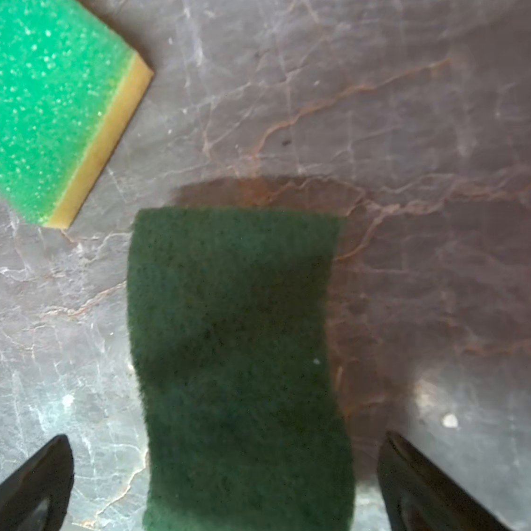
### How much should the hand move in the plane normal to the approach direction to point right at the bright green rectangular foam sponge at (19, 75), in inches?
left by 2.8 in, then up by 3.8 in

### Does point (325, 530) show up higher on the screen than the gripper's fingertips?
no

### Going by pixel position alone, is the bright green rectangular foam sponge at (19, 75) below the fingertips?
no

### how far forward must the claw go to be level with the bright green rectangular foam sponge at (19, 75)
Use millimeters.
65 mm

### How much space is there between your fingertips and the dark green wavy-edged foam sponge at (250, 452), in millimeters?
10 mm

